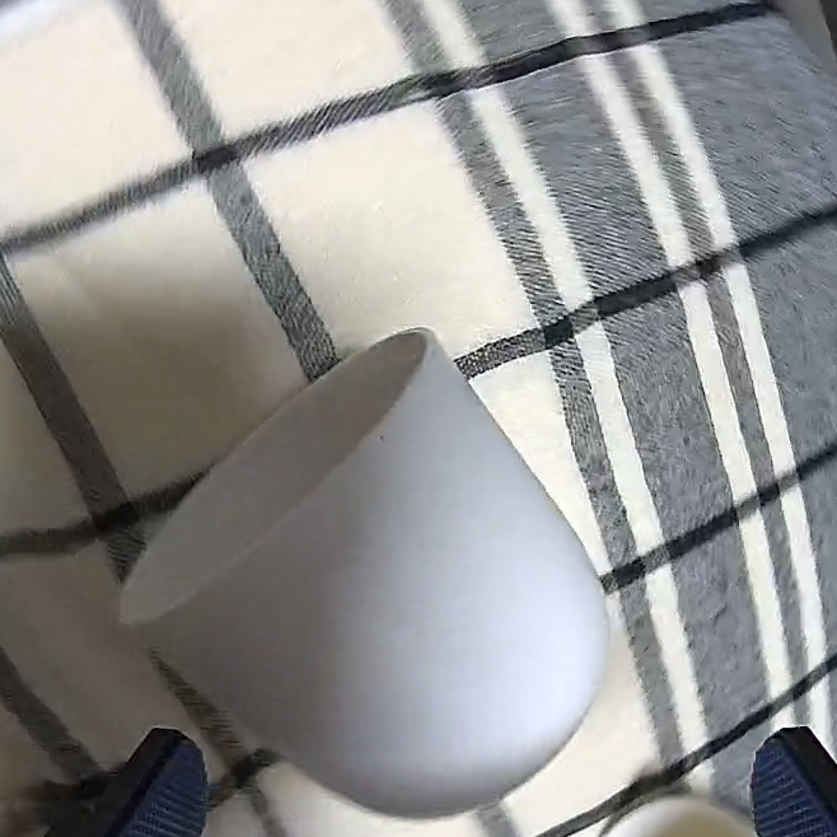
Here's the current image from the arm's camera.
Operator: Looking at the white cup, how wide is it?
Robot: About 5.9 cm, judging by the image.
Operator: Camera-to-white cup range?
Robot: I'd say 10.0 cm.
